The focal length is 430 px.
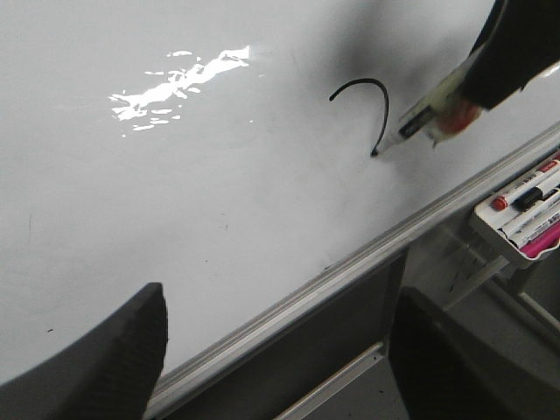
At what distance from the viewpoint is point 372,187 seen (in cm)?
32.6

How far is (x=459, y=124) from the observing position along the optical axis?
0.273 m

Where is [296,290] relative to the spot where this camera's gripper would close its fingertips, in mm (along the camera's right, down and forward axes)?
(12, 39, 199)

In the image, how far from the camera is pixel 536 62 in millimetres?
226

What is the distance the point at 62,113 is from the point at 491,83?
9.27 inches

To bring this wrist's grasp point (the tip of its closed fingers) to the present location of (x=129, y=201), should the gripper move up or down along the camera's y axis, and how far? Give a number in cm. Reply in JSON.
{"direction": "up", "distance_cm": 2.8}

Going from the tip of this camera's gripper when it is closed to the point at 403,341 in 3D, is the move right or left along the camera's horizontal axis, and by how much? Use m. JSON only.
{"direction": "right", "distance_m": 0.030}

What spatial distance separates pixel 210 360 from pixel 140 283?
7.5cm

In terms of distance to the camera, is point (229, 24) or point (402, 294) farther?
point (229, 24)

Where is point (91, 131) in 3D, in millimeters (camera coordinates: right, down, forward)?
(-105, -34, 240)

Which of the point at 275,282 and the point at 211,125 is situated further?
the point at 275,282

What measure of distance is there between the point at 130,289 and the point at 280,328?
108 mm

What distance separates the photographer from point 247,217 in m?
0.290

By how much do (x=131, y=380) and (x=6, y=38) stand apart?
0.200m

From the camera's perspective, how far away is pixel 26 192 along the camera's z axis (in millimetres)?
231

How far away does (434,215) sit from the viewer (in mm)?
350

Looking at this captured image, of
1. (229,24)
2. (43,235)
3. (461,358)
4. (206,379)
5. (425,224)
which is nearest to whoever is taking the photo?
(461,358)

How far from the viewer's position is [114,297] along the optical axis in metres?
0.262

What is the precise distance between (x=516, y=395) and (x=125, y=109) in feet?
0.758

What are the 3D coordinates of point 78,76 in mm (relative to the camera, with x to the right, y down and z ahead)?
(-108, -62, 233)

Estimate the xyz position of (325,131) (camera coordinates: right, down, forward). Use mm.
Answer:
(31, -43, 302)

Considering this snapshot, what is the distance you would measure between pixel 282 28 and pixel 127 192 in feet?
0.458

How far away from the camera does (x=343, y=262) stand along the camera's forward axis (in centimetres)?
32.7

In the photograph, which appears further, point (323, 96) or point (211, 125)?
point (323, 96)

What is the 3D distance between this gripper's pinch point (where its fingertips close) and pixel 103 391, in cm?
5.0

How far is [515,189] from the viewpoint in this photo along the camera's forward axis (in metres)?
0.532

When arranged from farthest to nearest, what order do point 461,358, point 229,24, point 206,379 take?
point 206,379
point 229,24
point 461,358
